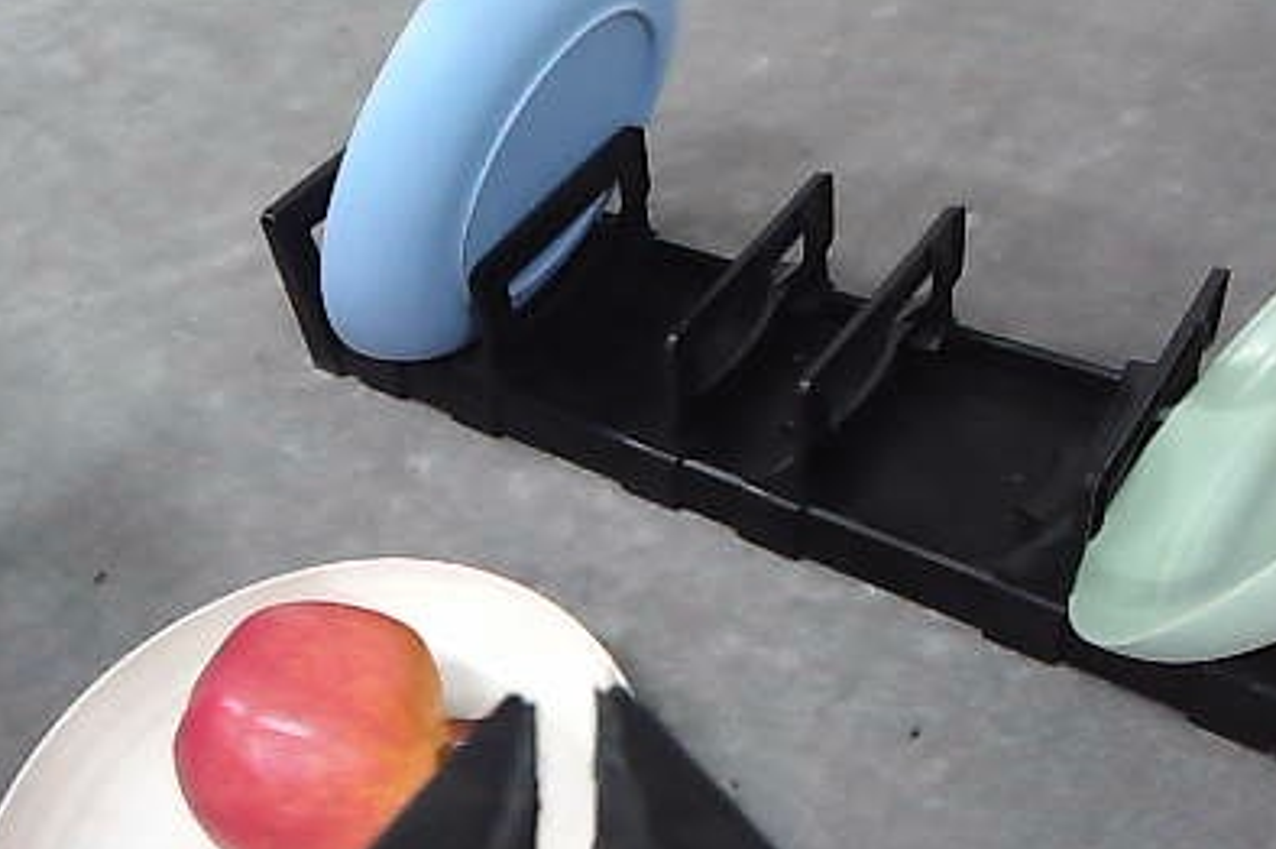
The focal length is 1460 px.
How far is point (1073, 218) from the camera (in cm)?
59.9
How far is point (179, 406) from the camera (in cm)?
60.8
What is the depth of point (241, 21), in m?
0.85
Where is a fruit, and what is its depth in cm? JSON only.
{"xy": [315, 727], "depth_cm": 39.8}
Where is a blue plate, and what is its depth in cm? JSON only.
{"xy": [529, 53], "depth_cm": 46.7}
